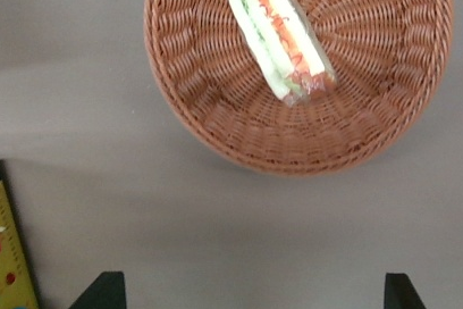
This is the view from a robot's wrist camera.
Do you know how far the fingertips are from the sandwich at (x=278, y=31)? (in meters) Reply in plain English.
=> From the fingertips, the distance to the sandwich at (x=278, y=31) comes to 0.254 meters.
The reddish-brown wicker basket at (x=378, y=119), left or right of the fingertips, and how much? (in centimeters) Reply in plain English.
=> Laterally, the reddish-brown wicker basket at (x=378, y=119) lies away from the gripper tips by 10.5 centimeters to the right.
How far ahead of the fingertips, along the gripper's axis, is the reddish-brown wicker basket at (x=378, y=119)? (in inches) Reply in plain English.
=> Moving straight along its axis, the tool tip reaches the level of the reddish-brown wicker basket at (x=378, y=119) after 12.0 inches.
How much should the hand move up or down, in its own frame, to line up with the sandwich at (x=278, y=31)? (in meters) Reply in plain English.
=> For the arm to point straight at the sandwich at (x=278, y=31), its up/down shift in gripper coordinates is 0.106 meters up.
